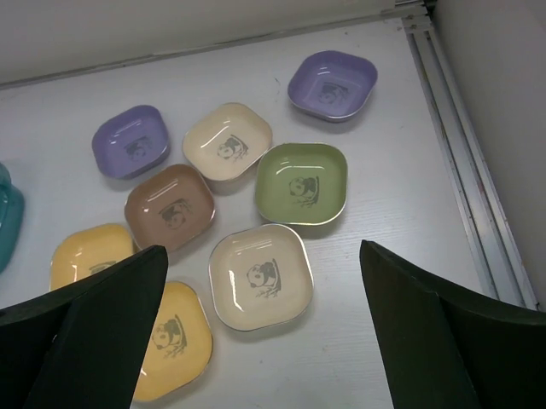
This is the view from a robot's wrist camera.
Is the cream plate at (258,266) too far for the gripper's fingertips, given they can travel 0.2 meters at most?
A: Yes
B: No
A
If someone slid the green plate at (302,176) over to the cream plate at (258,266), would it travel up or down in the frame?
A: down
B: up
A
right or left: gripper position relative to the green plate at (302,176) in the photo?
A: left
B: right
A
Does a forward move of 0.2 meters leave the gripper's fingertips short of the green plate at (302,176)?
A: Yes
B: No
A
